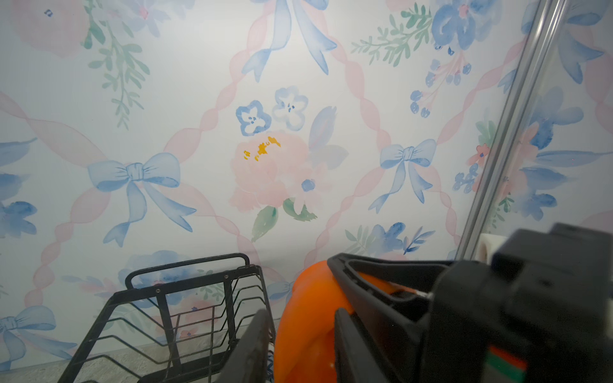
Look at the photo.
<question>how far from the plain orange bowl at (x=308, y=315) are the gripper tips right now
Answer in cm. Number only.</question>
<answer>3.1</answer>
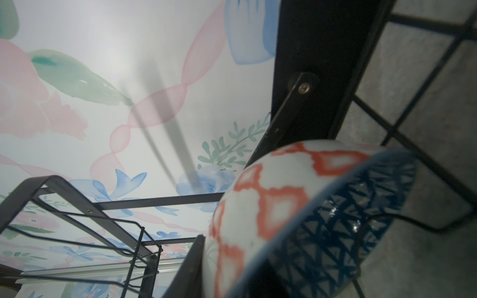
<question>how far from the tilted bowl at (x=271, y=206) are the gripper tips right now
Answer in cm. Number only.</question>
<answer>5.1</answer>
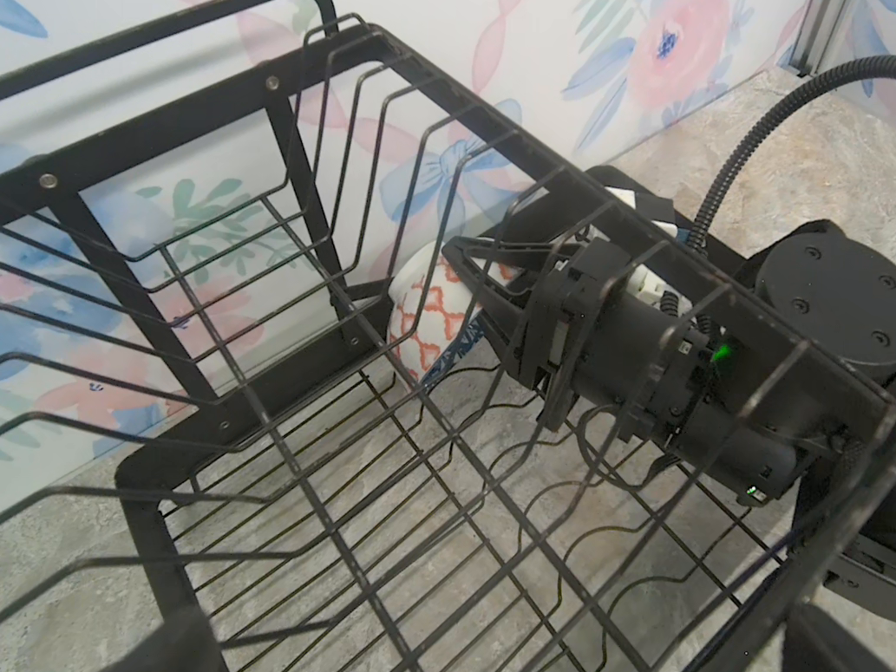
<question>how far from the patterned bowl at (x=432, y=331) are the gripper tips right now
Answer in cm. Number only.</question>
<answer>24.3</answer>
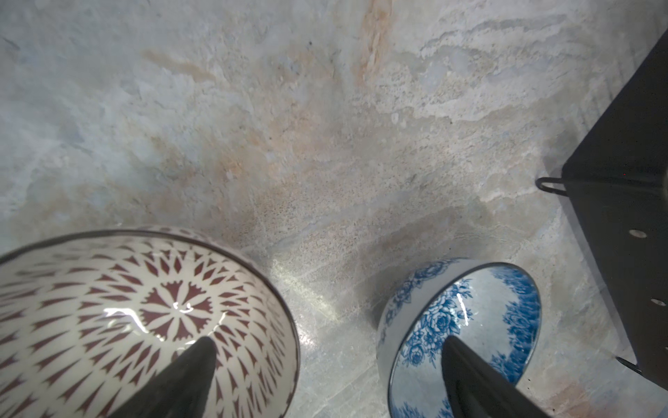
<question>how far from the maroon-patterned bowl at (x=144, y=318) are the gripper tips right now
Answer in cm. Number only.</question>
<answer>10.1</answer>
